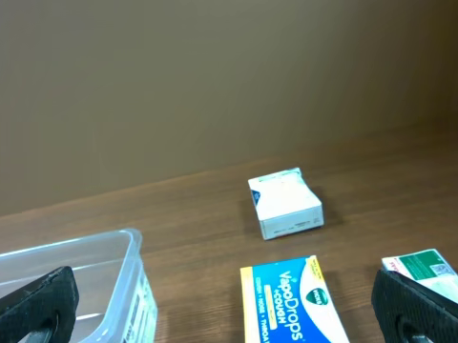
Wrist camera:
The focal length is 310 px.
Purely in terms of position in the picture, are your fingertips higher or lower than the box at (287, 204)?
lower
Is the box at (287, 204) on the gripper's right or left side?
right
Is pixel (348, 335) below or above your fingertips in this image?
below
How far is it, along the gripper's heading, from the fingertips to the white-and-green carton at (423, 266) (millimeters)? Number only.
151
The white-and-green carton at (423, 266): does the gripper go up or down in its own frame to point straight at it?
down
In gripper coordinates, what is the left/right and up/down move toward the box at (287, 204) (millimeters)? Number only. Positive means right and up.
[69, -134]
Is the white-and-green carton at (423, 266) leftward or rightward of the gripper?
right
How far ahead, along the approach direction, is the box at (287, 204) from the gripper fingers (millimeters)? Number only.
274
